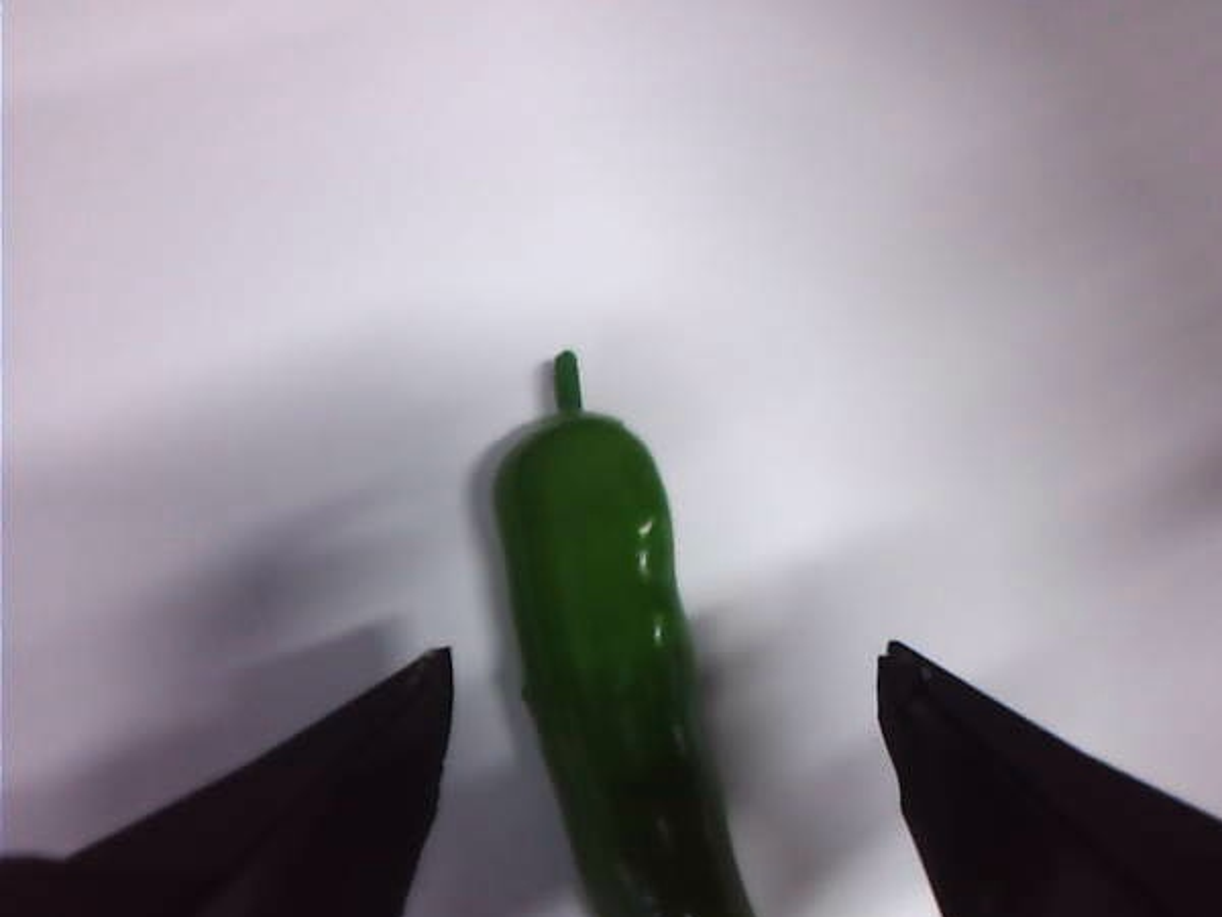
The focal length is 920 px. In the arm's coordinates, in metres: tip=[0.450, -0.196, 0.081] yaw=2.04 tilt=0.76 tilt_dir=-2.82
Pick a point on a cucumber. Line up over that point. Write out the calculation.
Cucumber: pixel (605, 655)
Where the gripper would land: (643, 713)
Error right in the image ≈ -0.006 m
Error up in the image ≈ 0.010 m
Image right, in the arm's axes = (cos(yaw), sin(yaw)) = (cos(2.04), sin(2.04)) = (-0.452, 0.892)
Image up, in the arm's axes = (-sin(yaw), cos(yaw)) = (-0.892, -0.452)
Move = error right * image right + error up * image up = -0.006 * (-0.452, 0.892) + 0.010 * (-0.892, -0.452) = (-0.006, -0.010) m
Goal = tip + move = (0.450, -0.196) + (-0.006, -0.010) = (0.444, -0.206) m
Distance to move = sqrt((-0.006)^2 + (-0.010)^2) = 0.012 m
Already lined up (within 0.02 m)? 0.012 < 0.02, so yes
